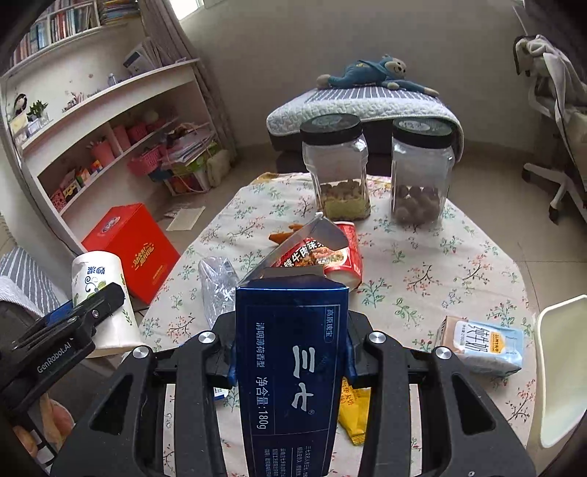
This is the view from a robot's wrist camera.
Q: distance between the point at [469, 246] and the point at [108, 222]? Give it in centimetres. Return JSON.
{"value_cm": 108.0}

What's the camera depth reading for the point at [473, 163]? Give it in centimetres. Return JSON.
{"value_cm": 84.1}

hey which is further back, the point at [469, 246] or the point at [149, 86]
Return JSON.
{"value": "point at [149, 86]"}

